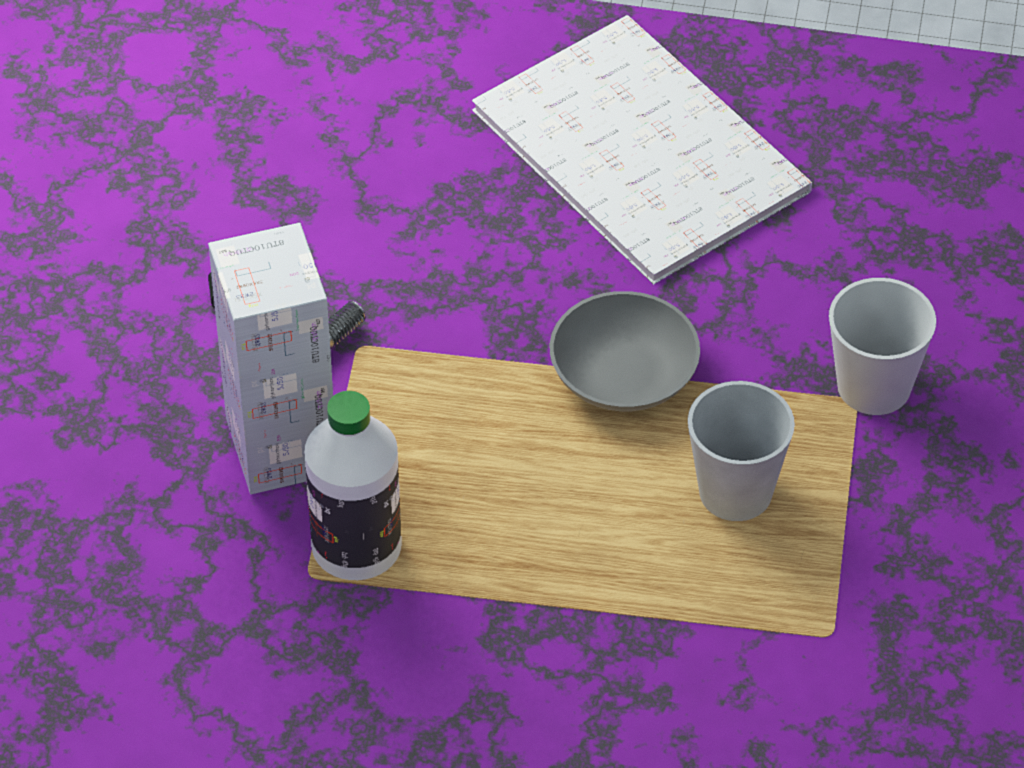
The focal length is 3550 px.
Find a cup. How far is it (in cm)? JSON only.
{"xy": [739, 447], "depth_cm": 265.1}
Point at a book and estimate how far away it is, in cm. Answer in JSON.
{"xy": [641, 148], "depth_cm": 285.8}
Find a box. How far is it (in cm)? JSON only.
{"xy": [271, 351], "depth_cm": 253.1}
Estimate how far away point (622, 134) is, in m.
2.868
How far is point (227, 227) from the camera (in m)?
2.821
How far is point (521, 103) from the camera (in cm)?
289.0
